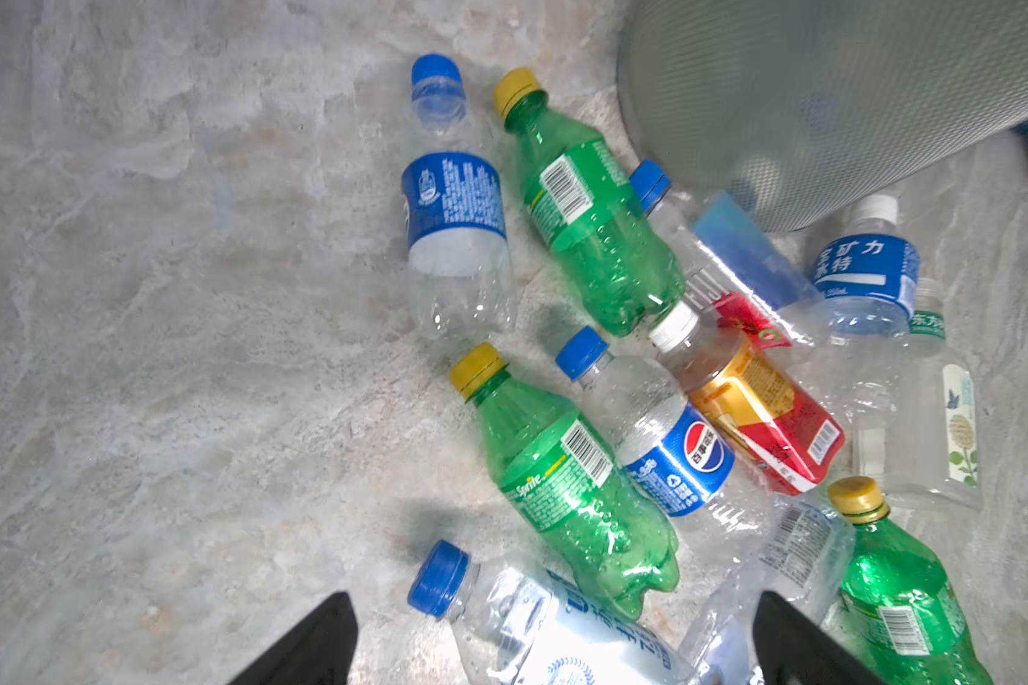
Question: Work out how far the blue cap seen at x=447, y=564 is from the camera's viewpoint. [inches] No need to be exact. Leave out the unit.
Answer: 8

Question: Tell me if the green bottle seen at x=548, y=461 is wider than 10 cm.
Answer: no

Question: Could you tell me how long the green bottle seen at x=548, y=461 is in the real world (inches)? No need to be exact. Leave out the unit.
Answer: 6

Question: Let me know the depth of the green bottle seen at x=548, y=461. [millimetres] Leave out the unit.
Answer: 207

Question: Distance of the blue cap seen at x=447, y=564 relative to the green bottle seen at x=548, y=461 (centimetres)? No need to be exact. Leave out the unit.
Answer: 7

